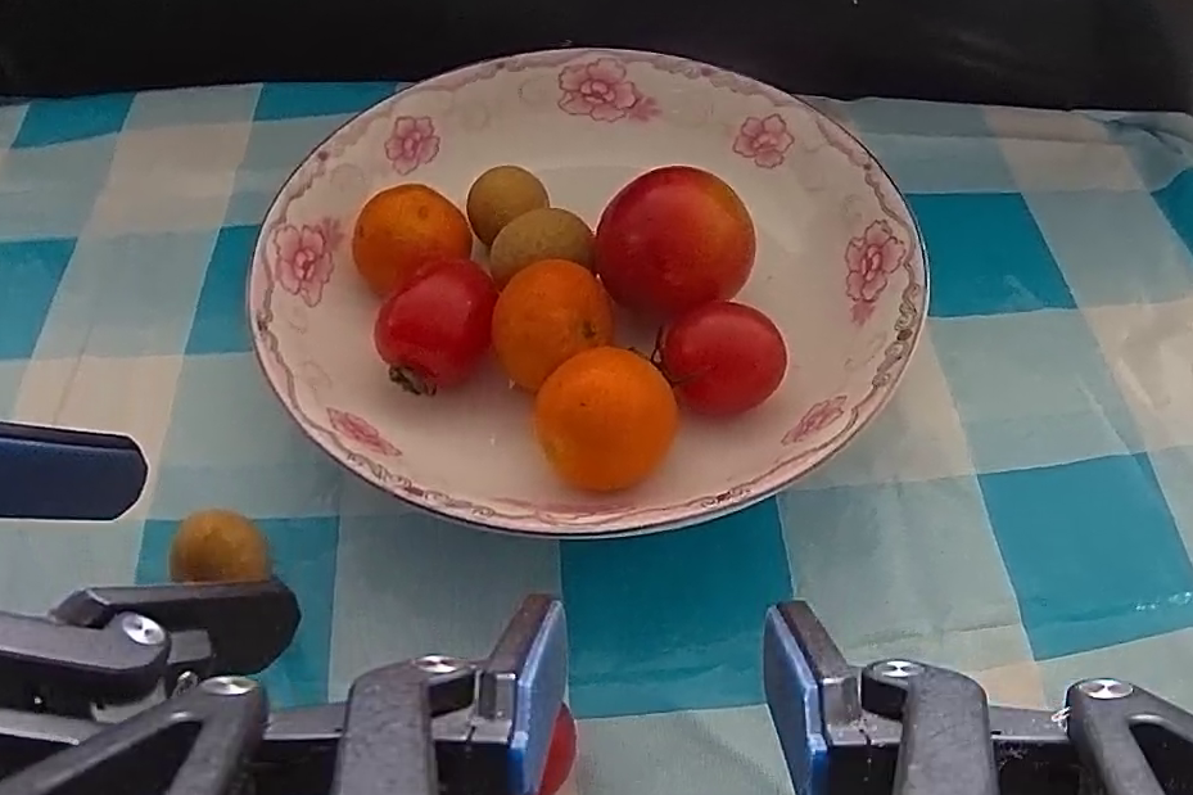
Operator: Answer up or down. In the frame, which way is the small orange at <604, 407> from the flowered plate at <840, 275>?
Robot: down
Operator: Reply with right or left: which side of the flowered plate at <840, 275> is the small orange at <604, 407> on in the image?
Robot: left
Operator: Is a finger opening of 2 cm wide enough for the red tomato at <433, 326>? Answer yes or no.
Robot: No.
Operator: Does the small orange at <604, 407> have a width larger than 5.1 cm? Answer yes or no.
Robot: No.
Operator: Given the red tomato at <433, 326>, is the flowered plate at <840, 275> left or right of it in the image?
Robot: right
